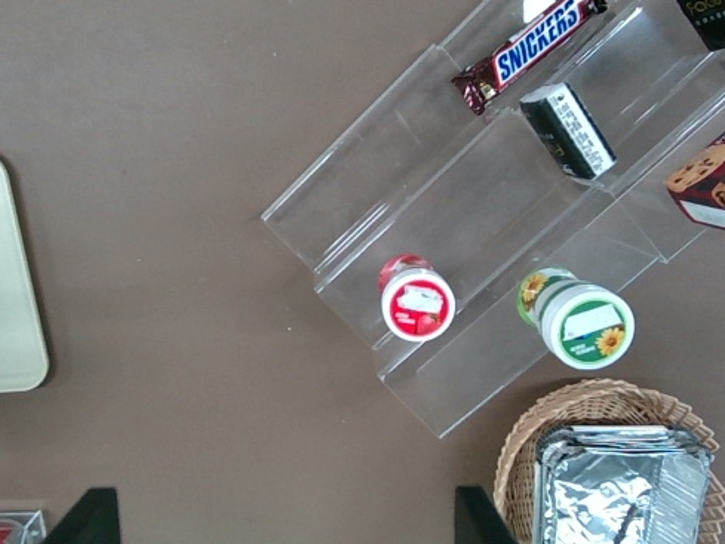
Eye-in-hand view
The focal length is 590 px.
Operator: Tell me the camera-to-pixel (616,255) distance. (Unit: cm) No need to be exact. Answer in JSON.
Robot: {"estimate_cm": 55}
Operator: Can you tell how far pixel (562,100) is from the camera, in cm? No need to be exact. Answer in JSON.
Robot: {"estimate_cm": 42}
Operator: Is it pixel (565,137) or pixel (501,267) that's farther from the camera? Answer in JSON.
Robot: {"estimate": "pixel (501,267)"}
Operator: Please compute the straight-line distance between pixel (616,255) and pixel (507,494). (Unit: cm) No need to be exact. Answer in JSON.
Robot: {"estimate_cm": 28}
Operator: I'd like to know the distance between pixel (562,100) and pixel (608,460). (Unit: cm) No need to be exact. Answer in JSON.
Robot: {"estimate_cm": 37}
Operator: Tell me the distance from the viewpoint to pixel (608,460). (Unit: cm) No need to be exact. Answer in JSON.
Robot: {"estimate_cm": 59}
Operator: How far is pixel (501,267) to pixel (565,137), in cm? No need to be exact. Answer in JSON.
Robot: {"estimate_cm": 18}
